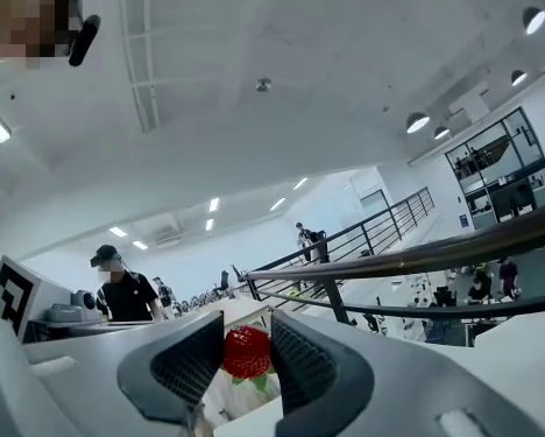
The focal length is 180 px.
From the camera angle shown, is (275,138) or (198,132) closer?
(198,132)

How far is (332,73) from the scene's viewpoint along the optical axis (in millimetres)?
2650

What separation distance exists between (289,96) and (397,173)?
4607mm

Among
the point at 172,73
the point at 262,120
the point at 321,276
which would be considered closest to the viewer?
the point at 321,276

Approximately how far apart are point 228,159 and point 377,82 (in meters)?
3.520

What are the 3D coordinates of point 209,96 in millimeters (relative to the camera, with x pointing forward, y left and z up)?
(2253, 907, 1865)

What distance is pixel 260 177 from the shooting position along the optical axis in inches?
109.05

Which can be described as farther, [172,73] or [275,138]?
[275,138]

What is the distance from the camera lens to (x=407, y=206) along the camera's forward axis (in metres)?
4.820

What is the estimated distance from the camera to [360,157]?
159.01 inches

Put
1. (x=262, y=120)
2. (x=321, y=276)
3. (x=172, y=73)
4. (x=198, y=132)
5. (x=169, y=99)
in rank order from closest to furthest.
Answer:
(x=321, y=276) < (x=172, y=73) < (x=169, y=99) < (x=198, y=132) < (x=262, y=120)

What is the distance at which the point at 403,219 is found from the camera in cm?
462.2

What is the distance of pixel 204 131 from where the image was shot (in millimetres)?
2480

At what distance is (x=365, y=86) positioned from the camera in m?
3.051

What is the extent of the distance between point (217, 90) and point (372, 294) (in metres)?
4.258

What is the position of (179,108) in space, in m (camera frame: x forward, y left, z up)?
(2.199, 1.348, 1.681)

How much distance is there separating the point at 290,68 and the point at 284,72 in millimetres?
118

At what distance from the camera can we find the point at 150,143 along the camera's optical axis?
209.6cm

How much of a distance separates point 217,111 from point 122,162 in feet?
5.559

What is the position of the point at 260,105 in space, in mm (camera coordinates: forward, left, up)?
(2915, 181, 2065)

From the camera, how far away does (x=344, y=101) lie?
3.404 metres

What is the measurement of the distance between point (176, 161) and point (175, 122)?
0.689m

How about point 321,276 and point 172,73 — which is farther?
point 172,73
